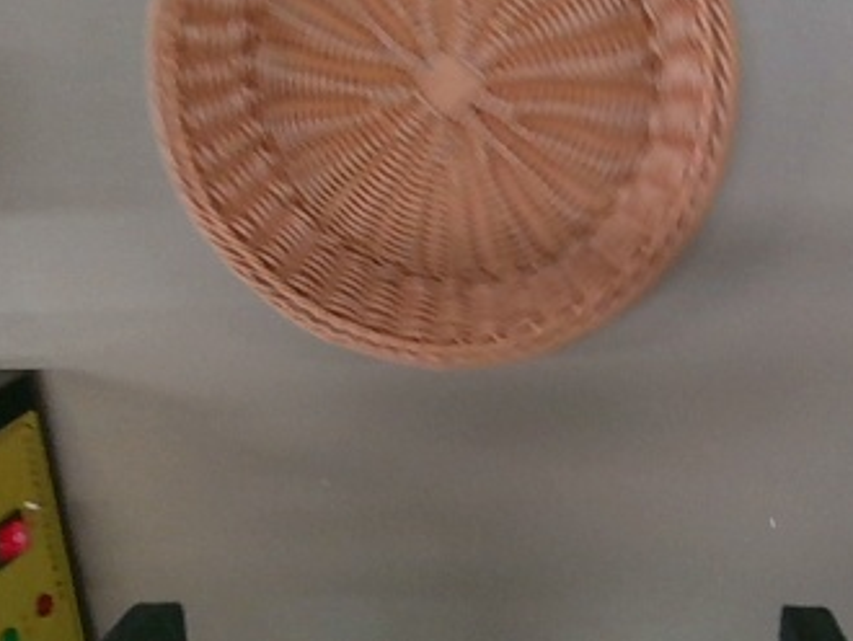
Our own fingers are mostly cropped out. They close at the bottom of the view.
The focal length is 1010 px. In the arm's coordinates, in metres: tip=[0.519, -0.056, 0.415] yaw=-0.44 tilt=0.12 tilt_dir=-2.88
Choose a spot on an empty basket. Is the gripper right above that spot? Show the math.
Empty basket: at (443, 60)
Where the gripper would land: (603, 221)
Gap right in the picture ≈ -0.085 m
Gap up in the picture ≈ 0.087 m
Picture right, in the arm's axes = (cos(yaw), sin(yaw)) = (cos(-0.44), sin(-0.44)) = (0.905, -0.426)
Picture up, in the arm's axes = (-sin(yaw), cos(yaw)) = (0.426, 0.905)
Move = gap right * picture right + gap up * picture up = -0.085 * (0.905, -0.426) + 0.087 * (0.426, 0.905) = (-0.040, 0.115) m
Goal = tip + move = (0.519, -0.056) + (-0.040, 0.115) = (0.479, 0.059) m
Length of the move = sqrt((-0.040)^2 + 0.115^2) = 0.122 m
Lined up (within 0.02 m)? 0.122 >= 0.02, so no
